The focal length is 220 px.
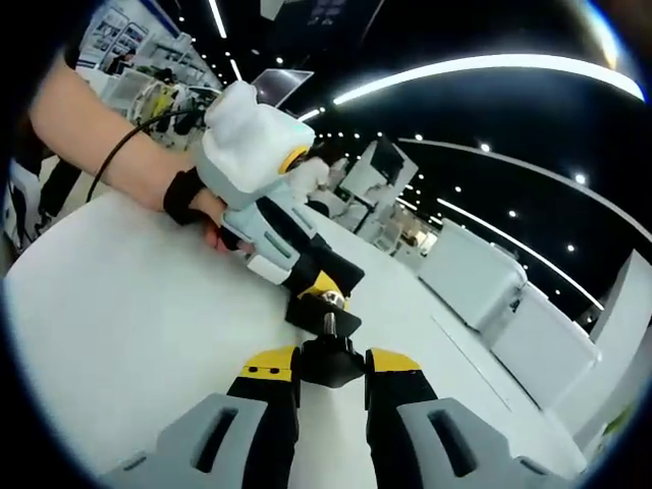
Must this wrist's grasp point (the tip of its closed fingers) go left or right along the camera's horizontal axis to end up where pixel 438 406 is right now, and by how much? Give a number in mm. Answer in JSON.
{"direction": "right", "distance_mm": 22}

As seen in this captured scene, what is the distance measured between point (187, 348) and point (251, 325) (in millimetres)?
50

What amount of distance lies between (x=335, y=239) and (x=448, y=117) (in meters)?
3.335

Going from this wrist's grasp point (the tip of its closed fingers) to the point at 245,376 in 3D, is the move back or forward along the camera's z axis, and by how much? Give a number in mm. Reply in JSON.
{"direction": "back", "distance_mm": 58}

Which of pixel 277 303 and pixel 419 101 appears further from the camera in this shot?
pixel 419 101

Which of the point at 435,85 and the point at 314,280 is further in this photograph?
the point at 435,85

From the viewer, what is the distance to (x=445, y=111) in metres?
2.478

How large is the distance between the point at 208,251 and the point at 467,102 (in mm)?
3247

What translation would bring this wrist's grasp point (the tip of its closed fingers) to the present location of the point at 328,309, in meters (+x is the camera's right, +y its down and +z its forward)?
(-0.016, -0.009, 0.024)

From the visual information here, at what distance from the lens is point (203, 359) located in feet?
0.268

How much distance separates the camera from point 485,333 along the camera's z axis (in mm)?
617

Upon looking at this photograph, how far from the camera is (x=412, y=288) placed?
58.4 centimetres

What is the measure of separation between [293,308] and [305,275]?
0.089ft

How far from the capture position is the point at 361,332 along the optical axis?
0.217m

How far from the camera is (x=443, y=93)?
214.1 centimetres

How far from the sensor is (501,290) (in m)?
0.544

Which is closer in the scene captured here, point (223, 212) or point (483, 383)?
point (223, 212)

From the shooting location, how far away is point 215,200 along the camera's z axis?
0.448ft

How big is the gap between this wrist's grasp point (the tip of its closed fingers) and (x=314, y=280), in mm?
57

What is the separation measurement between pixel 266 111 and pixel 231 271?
0.122m

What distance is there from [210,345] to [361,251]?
52.9cm

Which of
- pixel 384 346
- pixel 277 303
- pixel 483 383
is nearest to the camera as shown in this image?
pixel 277 303

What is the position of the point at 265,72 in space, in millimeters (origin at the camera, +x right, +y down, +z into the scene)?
(-327, -814, 729)

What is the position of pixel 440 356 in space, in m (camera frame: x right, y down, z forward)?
(0.164, 0.171, 0.273)

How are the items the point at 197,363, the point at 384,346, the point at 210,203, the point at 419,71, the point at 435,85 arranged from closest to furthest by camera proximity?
the point at 197,363, the point at 210,203, the point at 384,346, the point at 419,71, the point at 435,85

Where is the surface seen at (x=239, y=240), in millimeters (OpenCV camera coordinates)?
(-71, -4, 149)

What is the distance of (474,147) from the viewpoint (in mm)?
2673
